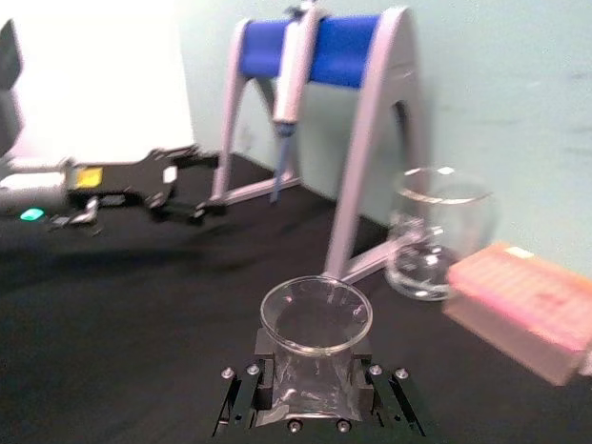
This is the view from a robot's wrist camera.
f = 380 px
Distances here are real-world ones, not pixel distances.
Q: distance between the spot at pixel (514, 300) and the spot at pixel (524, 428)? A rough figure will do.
It comes to 10 cm.
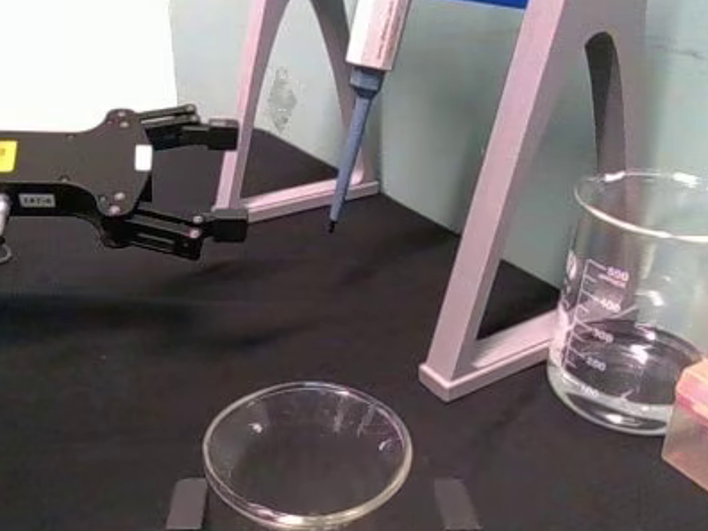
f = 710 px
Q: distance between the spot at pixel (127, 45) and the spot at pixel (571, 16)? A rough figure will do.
It comes to 86 cm.
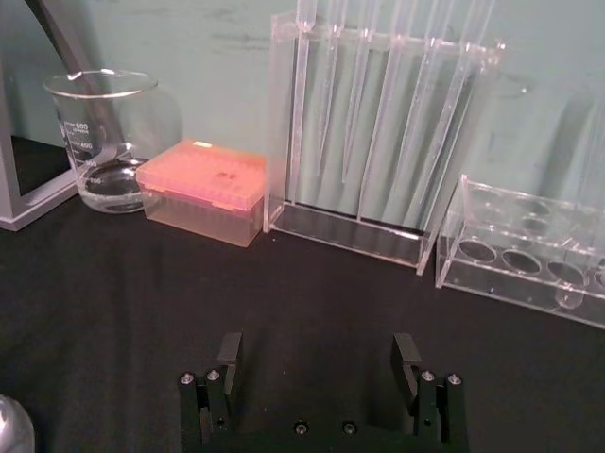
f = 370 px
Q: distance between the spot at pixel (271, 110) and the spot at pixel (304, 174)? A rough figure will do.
It comes to 8 cm.
